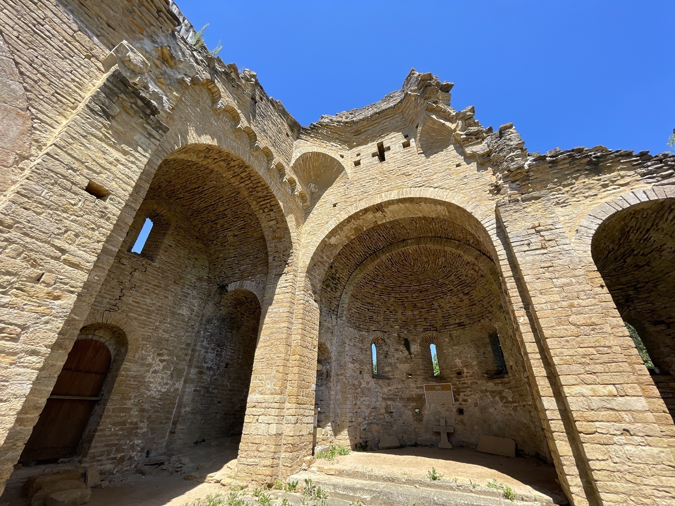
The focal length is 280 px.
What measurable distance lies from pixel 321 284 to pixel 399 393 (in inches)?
188

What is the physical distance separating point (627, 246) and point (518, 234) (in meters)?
3.06

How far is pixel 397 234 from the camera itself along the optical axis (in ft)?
29.1

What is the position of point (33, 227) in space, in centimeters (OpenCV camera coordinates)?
(-297, -25, 276)

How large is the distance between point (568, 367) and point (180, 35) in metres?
8.86

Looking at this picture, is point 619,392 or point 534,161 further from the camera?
point 534,161

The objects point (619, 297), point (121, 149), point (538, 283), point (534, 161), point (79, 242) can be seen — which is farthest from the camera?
point (619, 297)

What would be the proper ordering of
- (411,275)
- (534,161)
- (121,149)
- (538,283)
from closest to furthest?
1. (121,149)
2. (538,283)
3. (534,161)
4. (411,275)

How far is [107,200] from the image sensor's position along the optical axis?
3457 millimetres

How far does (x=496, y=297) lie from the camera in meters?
8.07

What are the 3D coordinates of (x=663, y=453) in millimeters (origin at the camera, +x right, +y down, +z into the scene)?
(3948, 2435, 3430)

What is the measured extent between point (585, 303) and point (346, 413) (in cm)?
616

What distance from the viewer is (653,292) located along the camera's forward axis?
652 cm

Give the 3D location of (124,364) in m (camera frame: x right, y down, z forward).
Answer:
(-4.50, 2.36, 5.97)

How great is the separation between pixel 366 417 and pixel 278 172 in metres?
7.56

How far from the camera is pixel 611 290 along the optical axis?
22.9 ft

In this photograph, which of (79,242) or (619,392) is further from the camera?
(619,392)

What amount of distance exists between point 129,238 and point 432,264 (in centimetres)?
860

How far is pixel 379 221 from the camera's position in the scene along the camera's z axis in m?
7.85

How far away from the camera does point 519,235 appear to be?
5281 millimetres

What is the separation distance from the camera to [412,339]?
10102 mm

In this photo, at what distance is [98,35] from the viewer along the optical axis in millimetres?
4113

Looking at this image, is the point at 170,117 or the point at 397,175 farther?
the point at 397,175
